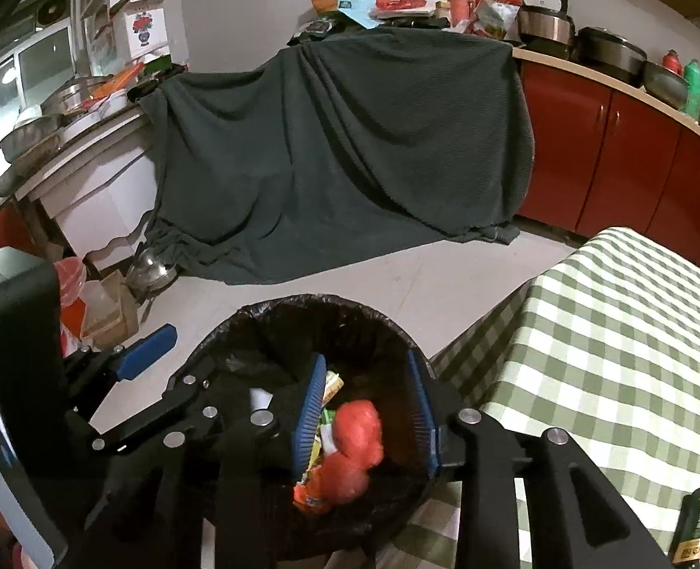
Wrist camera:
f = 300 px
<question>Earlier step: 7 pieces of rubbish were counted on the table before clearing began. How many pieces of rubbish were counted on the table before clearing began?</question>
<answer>7 pieces</answer>
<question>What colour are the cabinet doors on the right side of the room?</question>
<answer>The cabinet doors are dark red.</answer>
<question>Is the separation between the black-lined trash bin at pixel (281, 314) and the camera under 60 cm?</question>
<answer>yes</answer>
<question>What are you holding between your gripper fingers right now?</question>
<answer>Nothing; the gripper is open.</answer>
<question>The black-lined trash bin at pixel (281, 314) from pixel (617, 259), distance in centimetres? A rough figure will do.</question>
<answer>Straight line: 35 cm.</answer>
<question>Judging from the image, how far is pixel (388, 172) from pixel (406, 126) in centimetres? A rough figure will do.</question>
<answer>roughly 22 cm</answer>
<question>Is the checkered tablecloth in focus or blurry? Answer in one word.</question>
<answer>Focused</answer>
